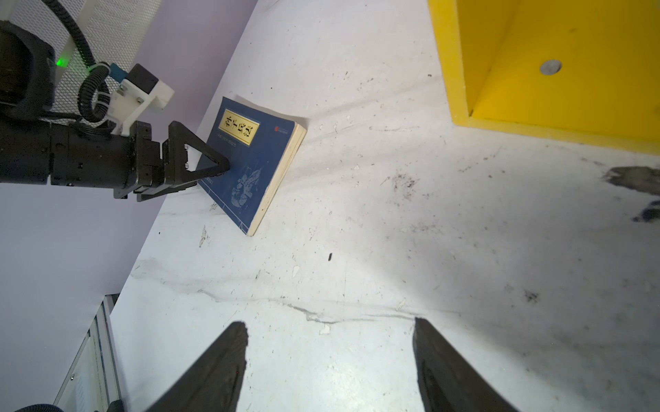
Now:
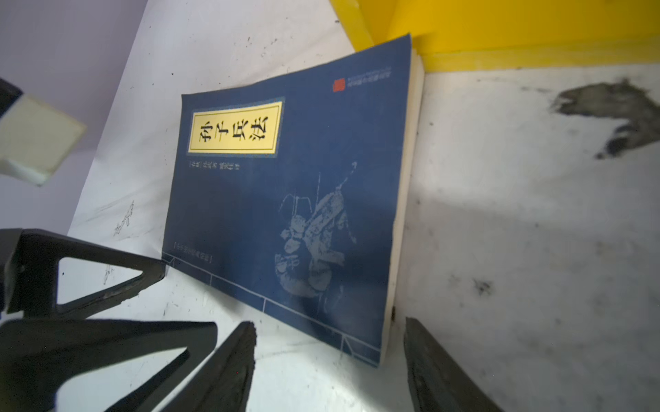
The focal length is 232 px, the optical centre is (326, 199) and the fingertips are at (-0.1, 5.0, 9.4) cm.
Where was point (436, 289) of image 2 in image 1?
[493, 292]
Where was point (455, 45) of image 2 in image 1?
[534, 120]
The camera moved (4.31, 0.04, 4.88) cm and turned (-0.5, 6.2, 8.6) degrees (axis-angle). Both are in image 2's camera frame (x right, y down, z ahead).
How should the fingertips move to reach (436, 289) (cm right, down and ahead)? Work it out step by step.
Same point in image 1: (493, 292)
Lens distortion: small
Corrected for the turn = (493, 292) rotated by (0.5, -6.2, -8.6) degrees = (468, 261)
Disparity in x = 468 - 436 = 32 px
Pixels from centre = 468 - 326 = 142 px
Depth = (focal length * move right - pixels from centre * move ahead) / disparity = (232 * 4.31 - 142 * 4.88) / 32 = (999.92 - 692.96) / 32 = 306.96 / 32 = 9.6 cm
Right of the camera ~ 4.6 cm
Down from the camera ~ 3.5 cm
Offset = (right, down, depth) - fingertips = (4.6, 3.5, 9.6) - (-0.1, 5.0, 9.4) = (4.7, -1.5, 0.2) cm
Between the fingers? maybe
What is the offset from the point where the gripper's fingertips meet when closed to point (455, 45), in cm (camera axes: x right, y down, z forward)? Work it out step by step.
Same point in image 1: (534, 120)
Lens distortion: small
Corrected for the turn = (534, 120) rotated by (0.5, -6.2, -8.6) degrees = (481, 98)
Disparity in y = 98 - 45 = 53 px
Pixels from centre = 98 - 199 = -101 px
Depth = (focal length * move down - pixels from centre * move ahead) / disparity = (232 * 0.04 - (-101) * 4.88) / 53 = (9.28 - (-492.88)) / 53 = 502.16 / 53 = 9.5 cm
Right of the camera ~ 5.3 cm
Down from the camera ~ -5.9 cm
Offset = (right, down, depth) - fingertips = (5.3, -5.9, 9.5) - (-0.1, 5.0, 9.4) = (5.4, -10.9, 0.1) cm
Between the fingers? no
